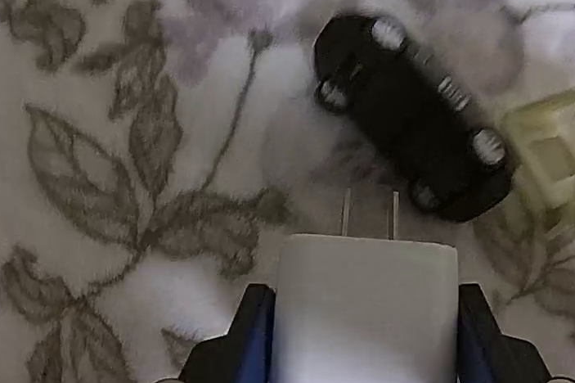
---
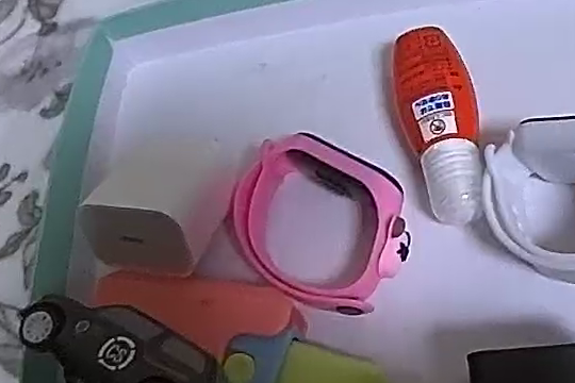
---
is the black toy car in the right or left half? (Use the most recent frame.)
left
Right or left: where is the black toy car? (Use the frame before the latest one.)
right
